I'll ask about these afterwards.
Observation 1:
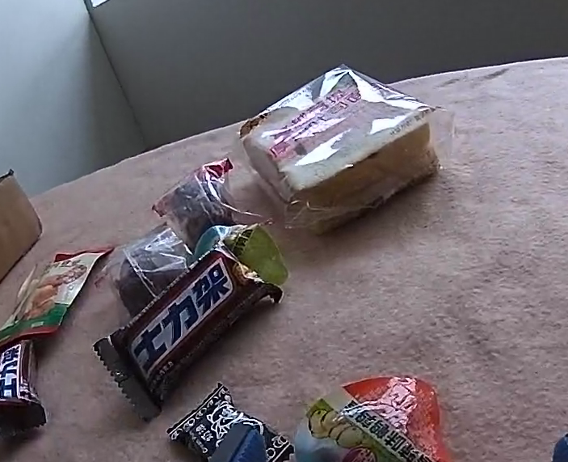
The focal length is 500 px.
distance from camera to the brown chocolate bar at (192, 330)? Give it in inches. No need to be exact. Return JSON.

{"value_in": 8}

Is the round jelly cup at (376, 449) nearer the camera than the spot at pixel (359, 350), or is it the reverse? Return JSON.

{"value": "round jelly cup at (376, 449)"}

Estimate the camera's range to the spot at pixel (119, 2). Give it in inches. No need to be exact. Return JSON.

{"value_in": 33}

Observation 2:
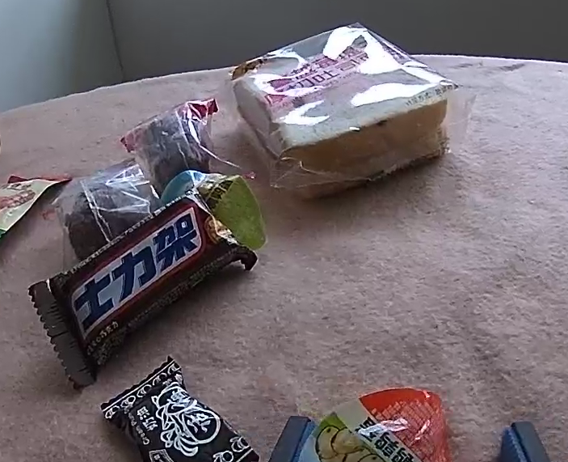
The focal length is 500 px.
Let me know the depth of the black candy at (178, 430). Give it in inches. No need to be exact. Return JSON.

{"value_in": 5}

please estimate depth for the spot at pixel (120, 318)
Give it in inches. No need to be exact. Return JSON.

{"value_in": 6}

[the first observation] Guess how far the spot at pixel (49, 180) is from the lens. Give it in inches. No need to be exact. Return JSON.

{"value_in": 30}

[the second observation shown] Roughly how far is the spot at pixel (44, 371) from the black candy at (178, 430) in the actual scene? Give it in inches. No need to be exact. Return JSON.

{"value_in": 3}

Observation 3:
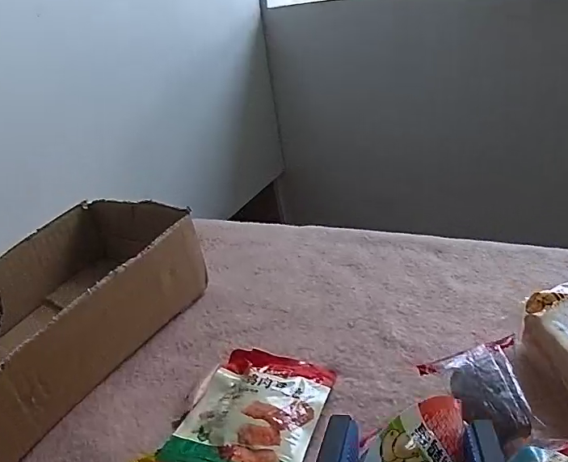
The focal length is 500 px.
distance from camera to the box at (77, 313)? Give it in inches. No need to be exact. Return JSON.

{"value_in": 11}

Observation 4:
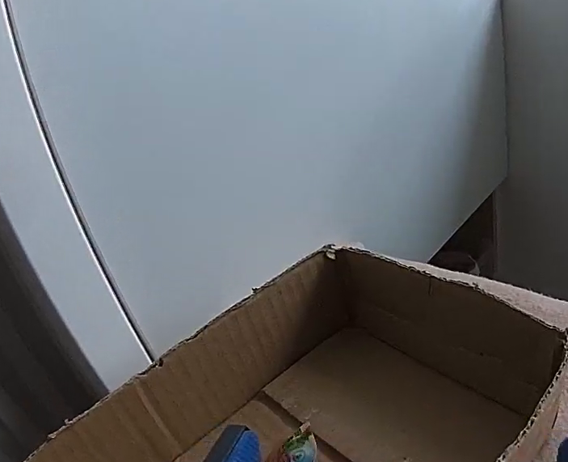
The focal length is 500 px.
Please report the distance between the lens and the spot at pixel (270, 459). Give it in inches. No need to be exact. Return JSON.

{"value_in": 10}

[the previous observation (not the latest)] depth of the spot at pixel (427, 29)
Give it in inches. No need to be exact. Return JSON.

{"value_in": 29}

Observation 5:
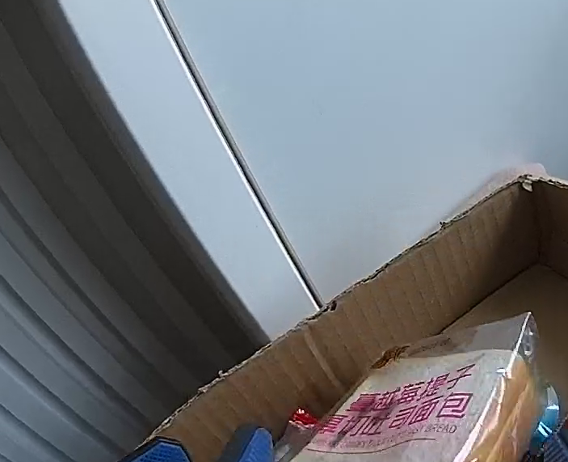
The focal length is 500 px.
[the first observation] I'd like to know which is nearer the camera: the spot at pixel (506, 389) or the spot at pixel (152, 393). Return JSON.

{"value": "spot at pixel (506, 389)"}

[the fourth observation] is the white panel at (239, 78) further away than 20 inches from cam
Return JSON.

{"value": false}

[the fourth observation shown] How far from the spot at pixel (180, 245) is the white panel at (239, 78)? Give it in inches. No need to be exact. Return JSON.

{"value_in": 5}

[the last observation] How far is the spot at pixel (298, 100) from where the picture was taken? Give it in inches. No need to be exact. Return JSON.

{"value_in": 10}

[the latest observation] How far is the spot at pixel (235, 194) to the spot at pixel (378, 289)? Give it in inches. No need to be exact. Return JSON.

{"value_in": 3}

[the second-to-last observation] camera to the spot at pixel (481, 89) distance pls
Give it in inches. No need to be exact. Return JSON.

{"value_in": 24}

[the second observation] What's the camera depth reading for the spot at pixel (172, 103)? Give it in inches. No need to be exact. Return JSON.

{"value_in": 14}

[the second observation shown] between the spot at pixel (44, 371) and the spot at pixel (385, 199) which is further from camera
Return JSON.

{"value": "spot at pixel (385, 199)"}

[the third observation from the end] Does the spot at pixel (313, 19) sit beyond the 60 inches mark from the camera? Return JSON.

{"value": false}

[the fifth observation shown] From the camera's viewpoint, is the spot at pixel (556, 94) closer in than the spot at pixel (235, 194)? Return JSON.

{"value": false}

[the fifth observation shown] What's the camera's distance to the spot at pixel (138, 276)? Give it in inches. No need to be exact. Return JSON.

{"value_in": 15}

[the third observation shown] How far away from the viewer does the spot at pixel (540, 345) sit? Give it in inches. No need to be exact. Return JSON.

{"value_in": 9}

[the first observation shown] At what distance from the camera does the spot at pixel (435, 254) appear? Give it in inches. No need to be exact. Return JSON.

{"value_in": 8}

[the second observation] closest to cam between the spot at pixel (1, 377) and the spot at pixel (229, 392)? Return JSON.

{"value": "spot at pixel (229, 392)"}

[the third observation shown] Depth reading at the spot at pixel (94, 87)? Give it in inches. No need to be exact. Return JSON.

{"value_in": 22}

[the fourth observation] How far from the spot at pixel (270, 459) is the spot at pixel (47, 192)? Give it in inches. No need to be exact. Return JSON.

{"value_in": 8}

